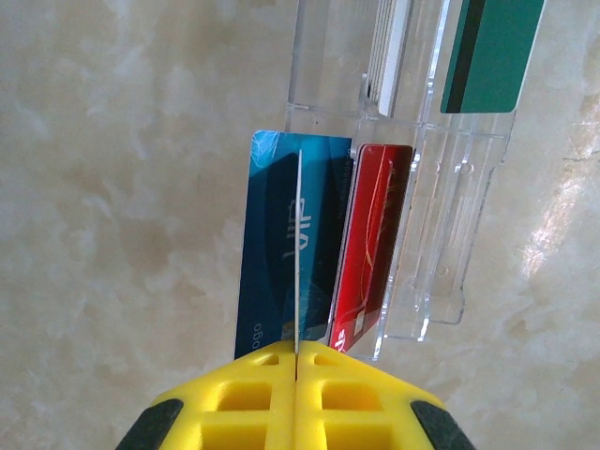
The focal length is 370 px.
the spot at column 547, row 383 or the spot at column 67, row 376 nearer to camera the spot at column 547, row 383
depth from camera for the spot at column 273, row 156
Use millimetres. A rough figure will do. 108 millimeters
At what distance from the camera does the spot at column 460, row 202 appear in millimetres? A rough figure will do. 209 millimeters
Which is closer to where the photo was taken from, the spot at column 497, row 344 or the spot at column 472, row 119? the spot at column 472, row 119
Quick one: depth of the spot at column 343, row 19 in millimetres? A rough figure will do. 191 millimeters
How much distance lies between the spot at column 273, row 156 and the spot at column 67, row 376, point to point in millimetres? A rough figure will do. 271 millimeters
